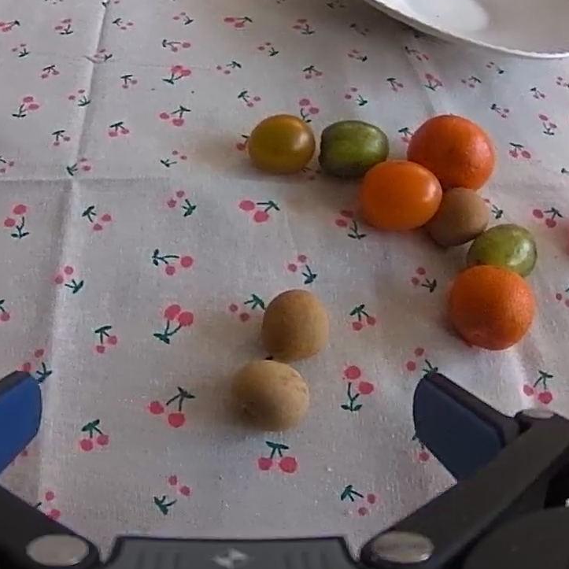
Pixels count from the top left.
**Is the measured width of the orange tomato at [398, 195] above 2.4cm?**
yes

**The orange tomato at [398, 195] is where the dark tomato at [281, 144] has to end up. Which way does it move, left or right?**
right

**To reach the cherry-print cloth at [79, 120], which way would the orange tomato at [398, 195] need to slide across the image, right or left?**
left

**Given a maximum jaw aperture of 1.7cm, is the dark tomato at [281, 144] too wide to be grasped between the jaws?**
yes

